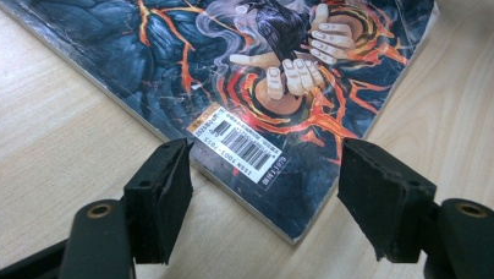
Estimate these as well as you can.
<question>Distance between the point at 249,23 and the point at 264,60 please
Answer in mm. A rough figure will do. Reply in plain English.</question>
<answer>As the crow flies, the point at 249,23 to the point at 264,60 is 31 mm.</answer>
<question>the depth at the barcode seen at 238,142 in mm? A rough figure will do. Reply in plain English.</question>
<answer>The estimated depth of the barcode seen at 238,142 from the camera is 119 mm.</answer>
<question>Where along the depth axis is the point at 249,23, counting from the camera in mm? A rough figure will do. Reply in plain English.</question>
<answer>The distance from the camera to the point at 249,23 is 159 mm.</answer>
